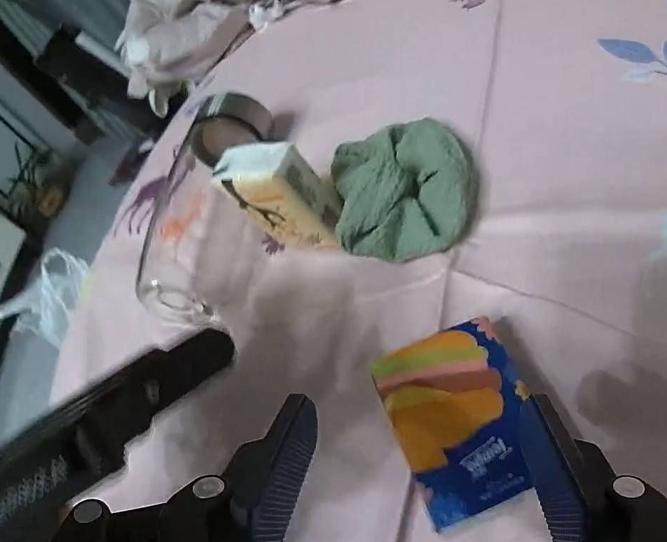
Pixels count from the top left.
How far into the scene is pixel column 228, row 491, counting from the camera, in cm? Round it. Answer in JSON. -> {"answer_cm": 8}
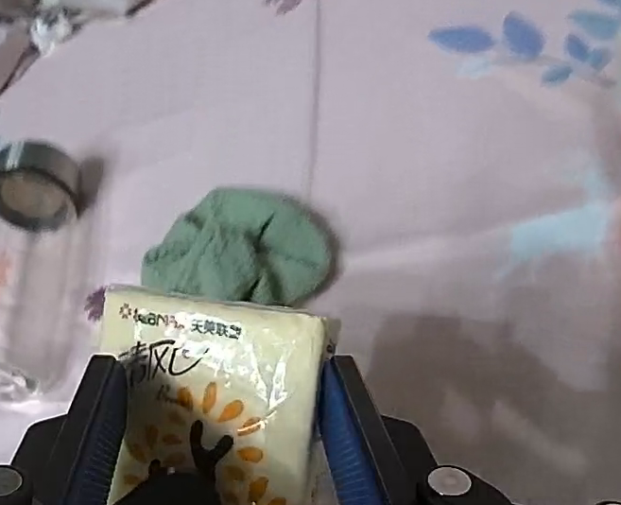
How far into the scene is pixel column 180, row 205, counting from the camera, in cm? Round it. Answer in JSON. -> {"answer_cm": 35}
